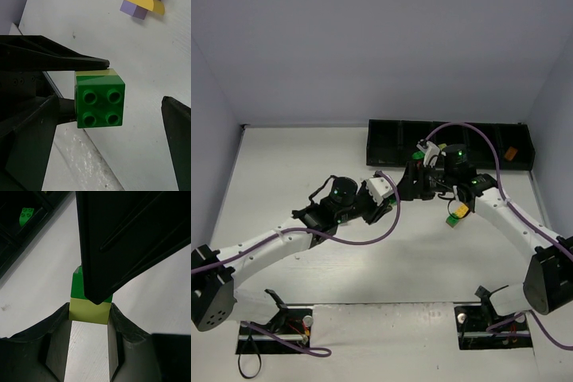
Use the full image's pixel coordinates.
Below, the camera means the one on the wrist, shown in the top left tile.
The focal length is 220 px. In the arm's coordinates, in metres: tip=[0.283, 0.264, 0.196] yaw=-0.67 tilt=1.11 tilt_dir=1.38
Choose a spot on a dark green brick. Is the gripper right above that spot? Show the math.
Dark green brick: at (99, 100)
Going straight down, the gripper lands at: (109, 100)
Offset right in the image ≈ 0.001 m
Offset up in the image ≈ 0.001 m
Image right, in the arm's axes = (cos(yaw), sin(yaw)) = (cos(-0.67), sin(-0.67)) = (0.784, -0.621)
Image up, in the arm's axes = (-sin(yaw), cos(yaw)) = (0.621, 0.784)
Move = offset right × image right + offset up × image up = 0.001 × (0.784, -0.621) + 0.001 × (0.621, 0.784) = (0.001, 0.000) m
New position = tip + move = (0.283, 0.264) + (0.001, 0.000) = (0.284, 0.264) m
Distance to move = √(0.001² + 0.000²) = 0.001 m
Lined up (within 0.02 m)? 0.001 < 0.02, so yes
